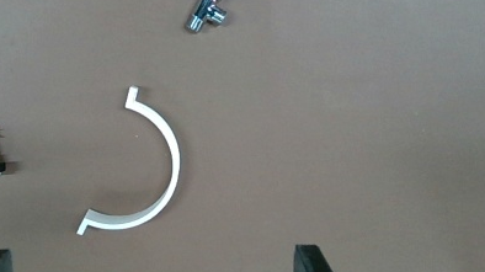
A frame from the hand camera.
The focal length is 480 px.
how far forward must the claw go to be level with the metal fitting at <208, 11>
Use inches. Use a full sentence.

The axial distance from the jaws to the metal fitting at <208, 11> is 16.0 inches.

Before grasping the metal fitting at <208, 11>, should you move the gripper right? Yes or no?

yes

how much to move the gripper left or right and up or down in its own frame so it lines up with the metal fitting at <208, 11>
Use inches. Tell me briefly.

Move the gripper 1.4 inches right and 4.1 inches up.

